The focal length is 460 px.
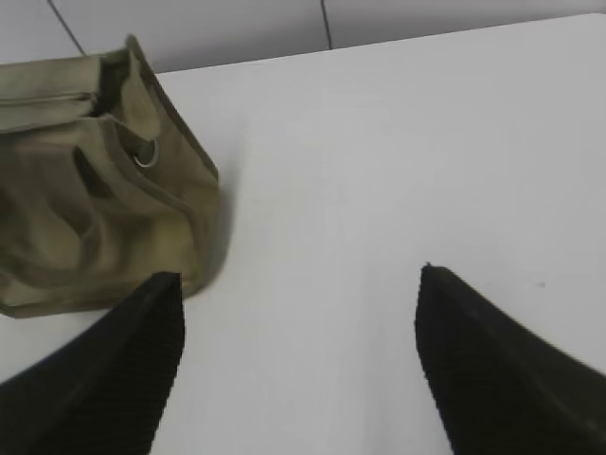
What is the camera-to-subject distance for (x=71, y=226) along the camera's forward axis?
38.0 centimetres

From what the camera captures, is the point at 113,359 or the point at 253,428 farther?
the point at 253,428

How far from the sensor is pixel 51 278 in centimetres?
41.6

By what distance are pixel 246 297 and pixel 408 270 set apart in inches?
6.01

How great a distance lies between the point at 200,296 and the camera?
45.5 centimetres

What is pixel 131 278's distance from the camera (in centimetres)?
44.7

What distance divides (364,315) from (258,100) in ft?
1.132

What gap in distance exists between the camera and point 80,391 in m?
0.070

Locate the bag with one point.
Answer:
(86, 190)

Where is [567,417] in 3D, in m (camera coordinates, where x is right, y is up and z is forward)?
(0.034, -0.027, 0.061)

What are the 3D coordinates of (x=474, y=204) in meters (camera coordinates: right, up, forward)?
(0.160, 0.006, 0.440)

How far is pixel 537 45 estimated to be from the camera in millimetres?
553

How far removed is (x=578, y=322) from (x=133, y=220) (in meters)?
0.373

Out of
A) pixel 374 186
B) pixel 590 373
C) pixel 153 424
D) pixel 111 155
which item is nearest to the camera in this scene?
pixel 590 373

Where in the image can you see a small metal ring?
[145, 153]

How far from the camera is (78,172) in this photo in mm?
345

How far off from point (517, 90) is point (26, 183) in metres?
0.487

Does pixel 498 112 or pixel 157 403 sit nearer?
pixel 157 403

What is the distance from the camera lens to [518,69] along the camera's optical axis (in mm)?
537
